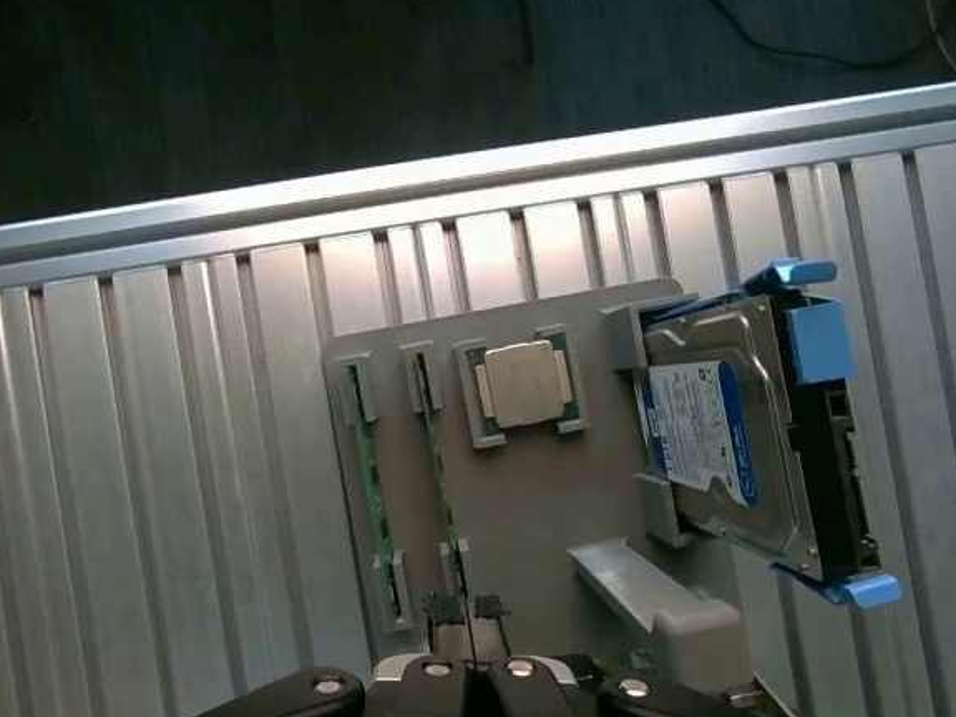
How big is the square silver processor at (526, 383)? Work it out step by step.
Actual size ≈ 4.9 cm
Edges: (480, 392), (568, 376)
Apparent size = √((568 − 480)² + (392 − 376)²) = 89 px
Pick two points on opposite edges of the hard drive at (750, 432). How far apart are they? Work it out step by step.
Actual size ≈ 10.2 cm
Edges: (731, 296), (769, 557)
Apparent size = √((769 − 731)² + (557 − 296)²) = 264 px
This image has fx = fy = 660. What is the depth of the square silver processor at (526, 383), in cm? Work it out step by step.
Distance = focal length × actual size / apparent size = 660 × 4.9 / 89 = 36.3 cm
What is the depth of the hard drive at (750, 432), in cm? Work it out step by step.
Distance = focal length × actual size / apparent size = 660 × 10.2 / 264 = 25.5 cm
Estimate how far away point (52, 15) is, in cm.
123.3
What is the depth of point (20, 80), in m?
1.220
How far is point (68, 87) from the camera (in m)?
1.222
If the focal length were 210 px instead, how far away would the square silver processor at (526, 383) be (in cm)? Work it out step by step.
Distance = focal length × actual size / apparent size = 210 × 4.9 / 89 = 11.6 cm
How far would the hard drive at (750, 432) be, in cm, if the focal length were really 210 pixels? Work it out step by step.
Distance = focal length × actual size / apparent size = 210 × 10.2 / 264 = 8.1 cm
